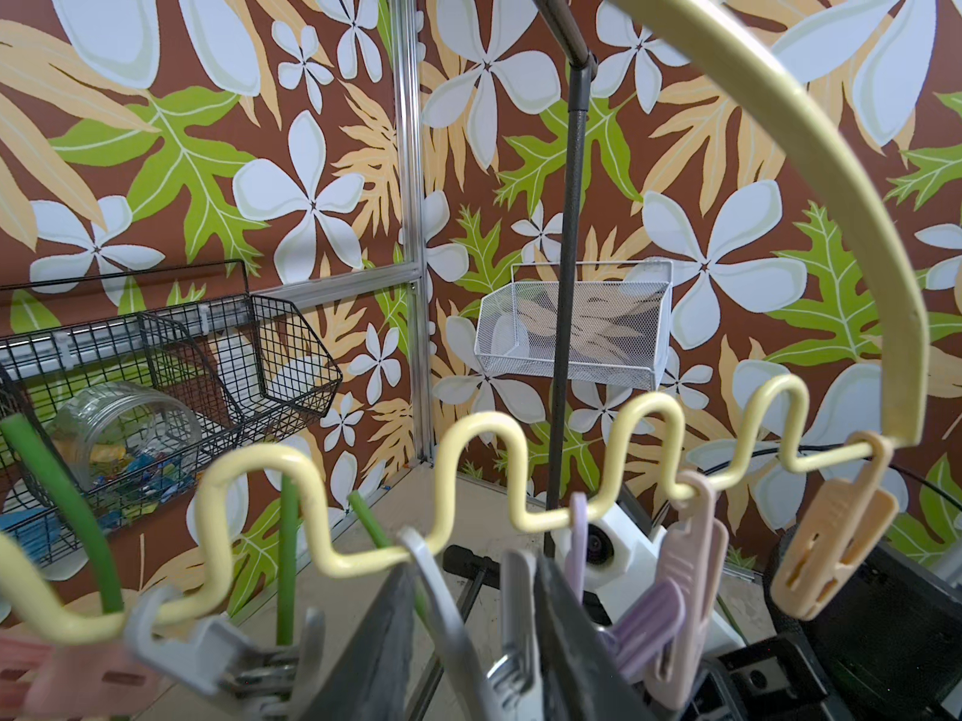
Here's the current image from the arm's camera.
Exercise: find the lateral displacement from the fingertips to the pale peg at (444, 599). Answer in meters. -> left: 0.008 m
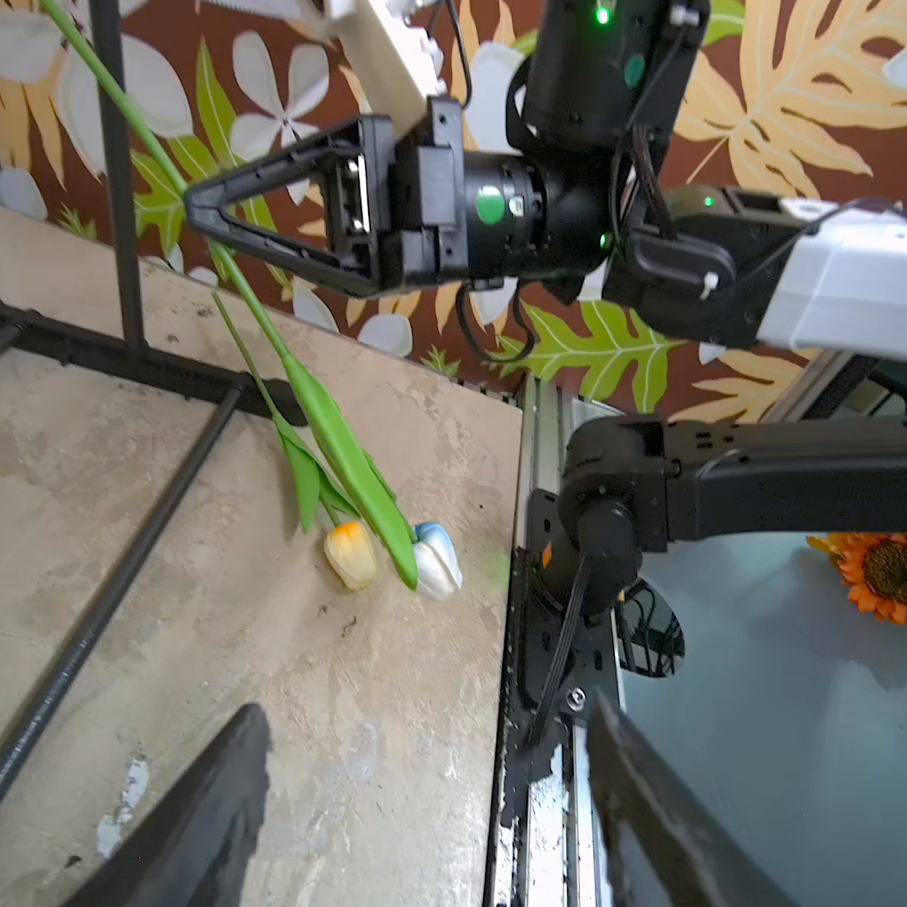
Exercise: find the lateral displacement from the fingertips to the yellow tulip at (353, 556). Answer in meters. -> left: 0.057 m
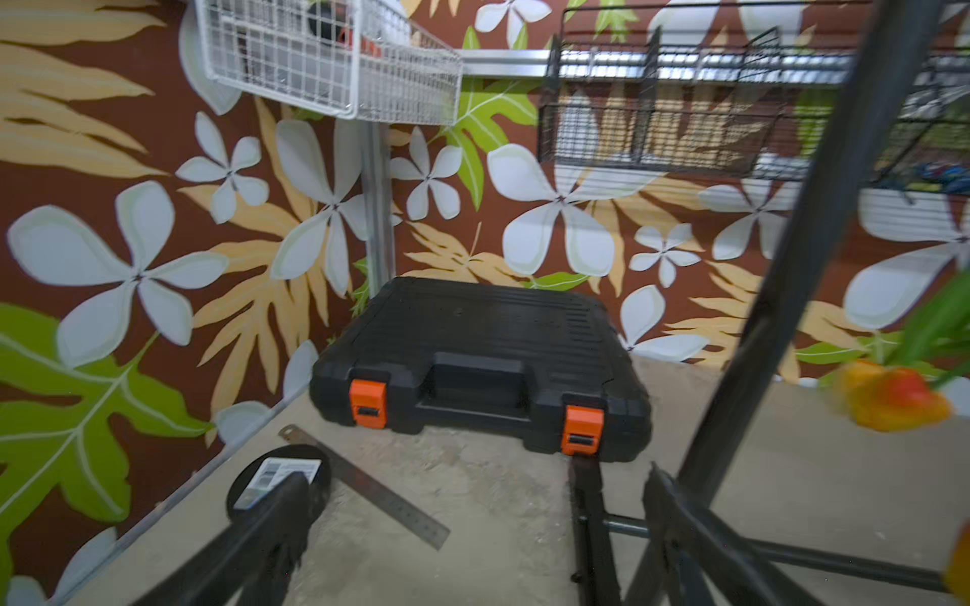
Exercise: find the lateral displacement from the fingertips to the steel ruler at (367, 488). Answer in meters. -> left: 0.109 m
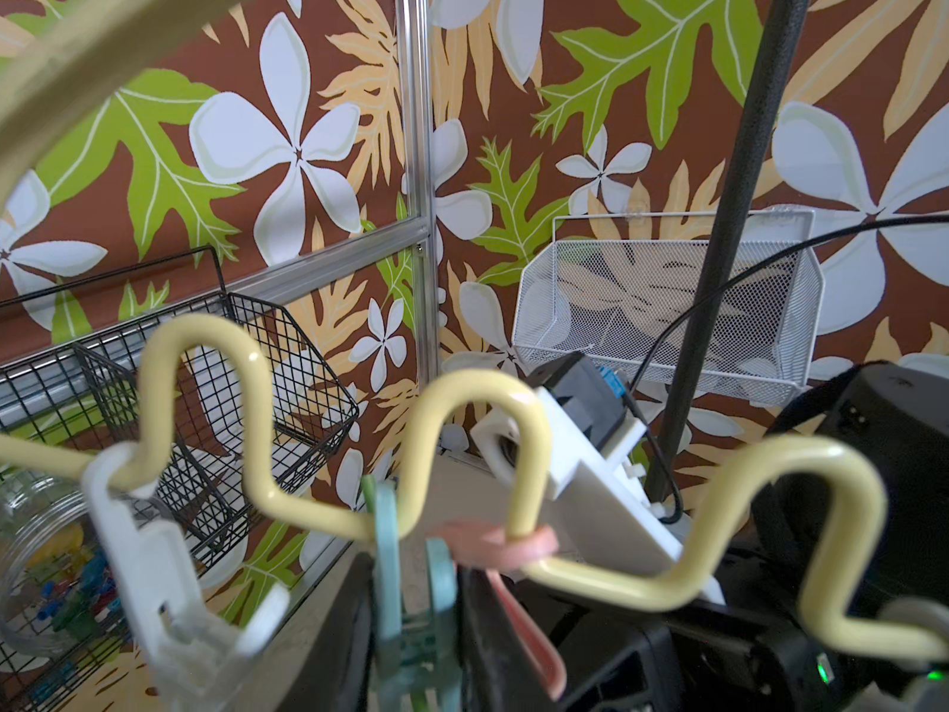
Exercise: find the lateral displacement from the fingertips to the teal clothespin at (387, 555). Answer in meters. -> left: 0.006 m
